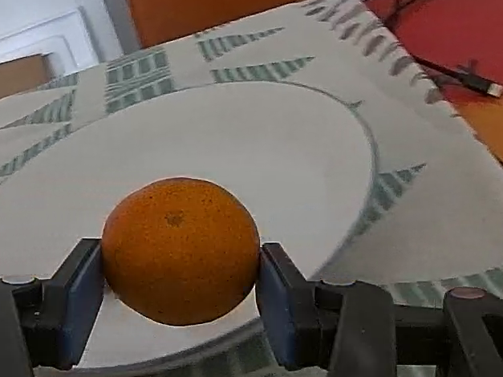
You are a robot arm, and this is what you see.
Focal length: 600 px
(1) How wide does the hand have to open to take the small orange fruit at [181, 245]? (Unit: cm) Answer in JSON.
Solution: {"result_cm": 3.2}
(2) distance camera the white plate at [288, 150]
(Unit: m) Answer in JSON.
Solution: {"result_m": 0.284}
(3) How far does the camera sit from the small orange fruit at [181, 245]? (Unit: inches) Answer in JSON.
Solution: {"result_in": 4.5}
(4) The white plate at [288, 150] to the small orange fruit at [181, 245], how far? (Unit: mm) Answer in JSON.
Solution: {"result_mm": 177}
